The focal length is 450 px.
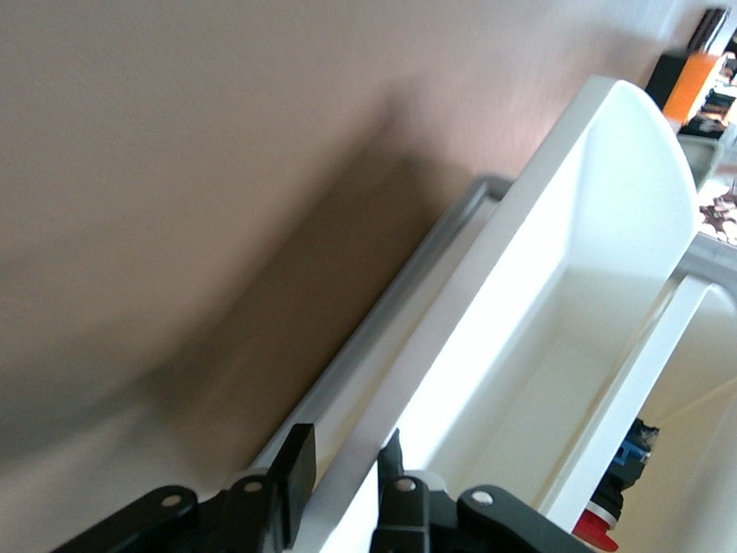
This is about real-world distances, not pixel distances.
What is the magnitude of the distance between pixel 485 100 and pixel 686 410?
29.4 centimetres

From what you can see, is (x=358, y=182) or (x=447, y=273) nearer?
(x=358, y=182)

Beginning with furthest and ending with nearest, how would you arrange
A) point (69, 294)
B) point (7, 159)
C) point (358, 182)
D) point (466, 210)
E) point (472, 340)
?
point (466, 210) > point (472, 340) > point (358, 182) > point (69, 294) > point (7, 159)

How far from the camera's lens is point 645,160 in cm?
20.4

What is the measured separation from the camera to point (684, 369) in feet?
1.098

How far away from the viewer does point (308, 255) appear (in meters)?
0.217

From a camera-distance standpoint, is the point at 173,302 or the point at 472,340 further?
the point at 472,340

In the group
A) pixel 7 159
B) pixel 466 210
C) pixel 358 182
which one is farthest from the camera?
pixel 466 210

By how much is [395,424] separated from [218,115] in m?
0.115

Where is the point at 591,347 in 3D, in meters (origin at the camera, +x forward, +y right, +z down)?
(0.324, 0.160, 0.048)

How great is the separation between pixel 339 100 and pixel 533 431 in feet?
0.839

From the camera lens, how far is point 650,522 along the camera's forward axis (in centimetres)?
29.8

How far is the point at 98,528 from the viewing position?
0.329 feet

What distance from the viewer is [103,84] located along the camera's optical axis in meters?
0.115

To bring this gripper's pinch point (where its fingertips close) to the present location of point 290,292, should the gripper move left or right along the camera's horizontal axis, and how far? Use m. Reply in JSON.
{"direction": "left", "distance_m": 0.030}

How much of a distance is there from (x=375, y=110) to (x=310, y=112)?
0.040m

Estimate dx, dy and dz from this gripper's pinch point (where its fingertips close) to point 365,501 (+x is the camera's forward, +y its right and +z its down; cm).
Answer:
(0.7, 0.8, 2.3)

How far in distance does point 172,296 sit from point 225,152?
57mm

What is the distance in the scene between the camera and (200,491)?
248mm

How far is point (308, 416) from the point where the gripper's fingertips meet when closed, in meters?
0.110

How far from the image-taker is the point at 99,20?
108 mm

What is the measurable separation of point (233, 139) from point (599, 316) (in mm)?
262

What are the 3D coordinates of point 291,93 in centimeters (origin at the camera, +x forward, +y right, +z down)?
(16.2, -2.9, -6.9)

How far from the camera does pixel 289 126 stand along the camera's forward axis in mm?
169

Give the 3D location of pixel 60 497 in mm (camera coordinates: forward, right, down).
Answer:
(173, -122, 84)

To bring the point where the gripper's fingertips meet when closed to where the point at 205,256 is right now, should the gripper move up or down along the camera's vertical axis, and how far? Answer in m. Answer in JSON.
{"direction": "up", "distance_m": 0.072}

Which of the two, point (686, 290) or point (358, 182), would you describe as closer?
point (358, 182)
